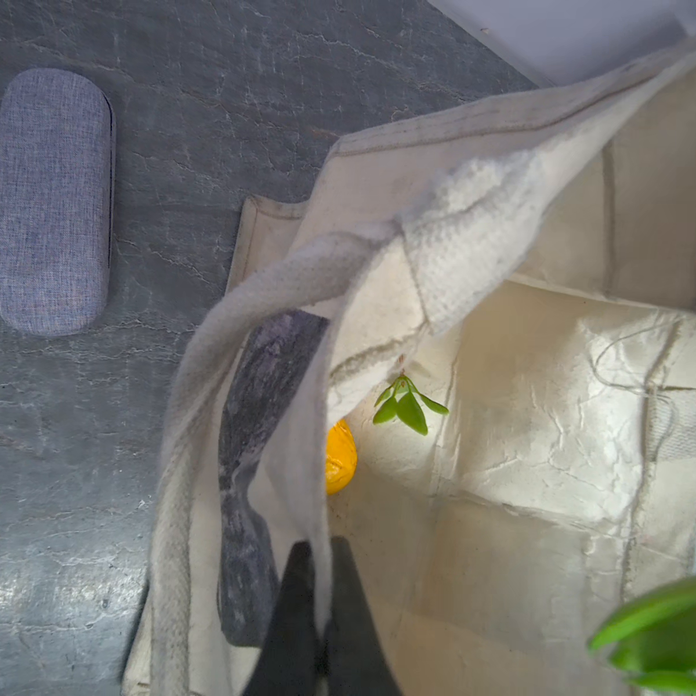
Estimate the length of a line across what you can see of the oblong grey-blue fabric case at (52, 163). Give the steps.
True size ≈ 15.8 cm
Edge pixels: (45, 335), (57, 70)
Apparent size = √((57 - 45)² + (335 - 70)²) = 265 px
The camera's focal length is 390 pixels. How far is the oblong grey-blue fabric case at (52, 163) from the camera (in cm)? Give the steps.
Distance = focal length · true size / apparent size = 390 · 15.8 / 265 = 23.3 cm
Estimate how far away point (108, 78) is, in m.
0.286
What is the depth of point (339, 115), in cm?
37.1
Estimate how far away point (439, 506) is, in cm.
31.6
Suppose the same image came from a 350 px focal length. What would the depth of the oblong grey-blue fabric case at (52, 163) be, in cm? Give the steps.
Distance = focal length · true size / apparent size = 350 · 15.8 / 265 = 20.9 cm
